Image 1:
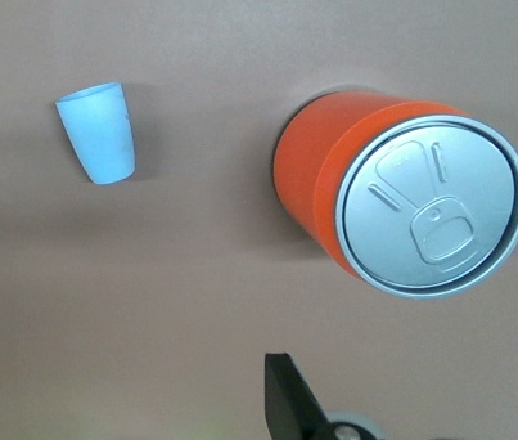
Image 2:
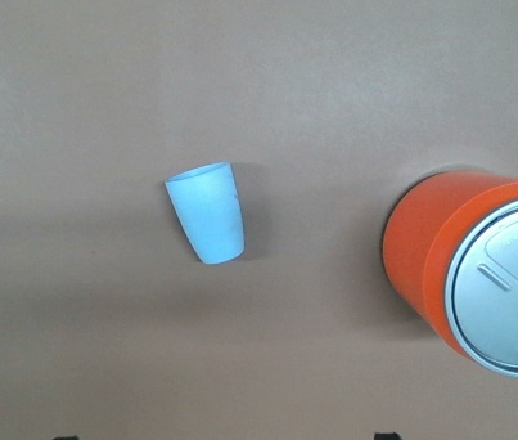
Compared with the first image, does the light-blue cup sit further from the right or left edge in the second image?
Left.
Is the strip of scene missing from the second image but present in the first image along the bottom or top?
Bottom.
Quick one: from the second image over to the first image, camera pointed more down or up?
Down.
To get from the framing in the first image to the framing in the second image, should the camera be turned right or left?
Left.
